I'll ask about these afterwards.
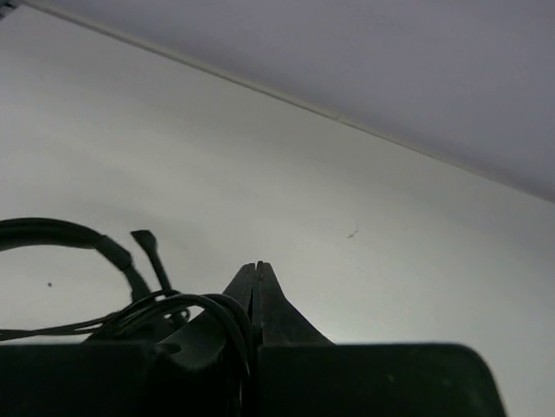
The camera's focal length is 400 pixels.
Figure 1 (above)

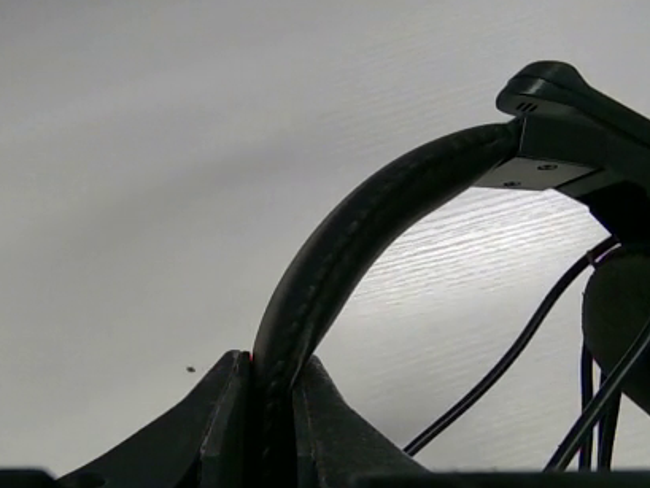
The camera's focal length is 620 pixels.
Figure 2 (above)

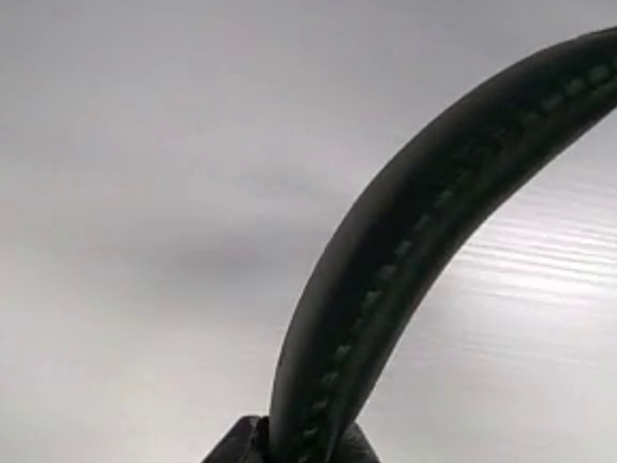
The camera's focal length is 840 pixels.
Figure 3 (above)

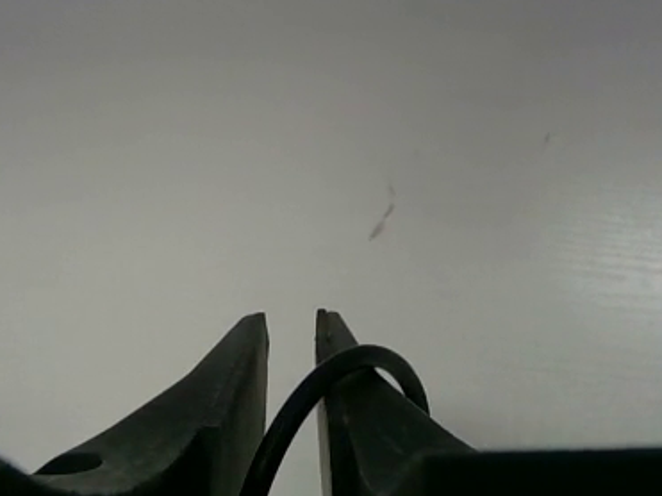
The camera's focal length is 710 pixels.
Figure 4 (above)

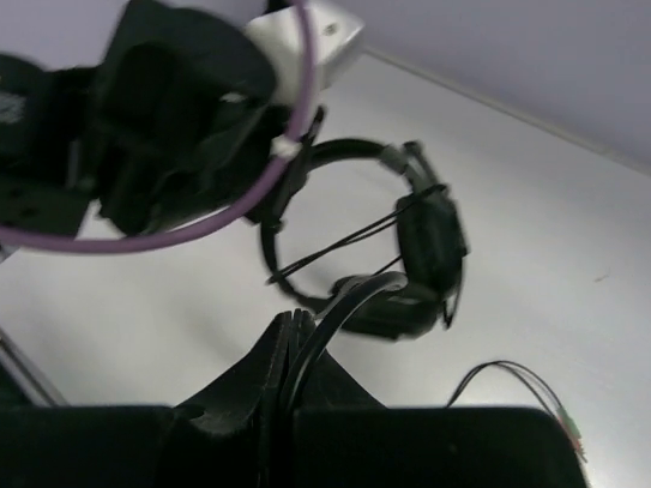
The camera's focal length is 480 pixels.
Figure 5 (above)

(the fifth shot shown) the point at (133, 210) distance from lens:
245 millimeters
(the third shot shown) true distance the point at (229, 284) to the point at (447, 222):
186 millimeters
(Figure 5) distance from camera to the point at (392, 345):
544 millimeters
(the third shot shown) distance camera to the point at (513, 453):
310 millimeters
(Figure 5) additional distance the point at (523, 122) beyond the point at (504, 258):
127 millimeters
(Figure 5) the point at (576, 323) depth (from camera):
546 millimeters
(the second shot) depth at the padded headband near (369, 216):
134 millimeters
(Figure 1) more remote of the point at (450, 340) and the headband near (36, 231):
the point at (450, 340)
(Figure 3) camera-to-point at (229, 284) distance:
295 millimeters
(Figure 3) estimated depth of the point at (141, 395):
287 millimeters
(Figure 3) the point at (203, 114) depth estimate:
297 millimeters
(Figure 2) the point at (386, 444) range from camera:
87 millimeters
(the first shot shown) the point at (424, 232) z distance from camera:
560 millimeters
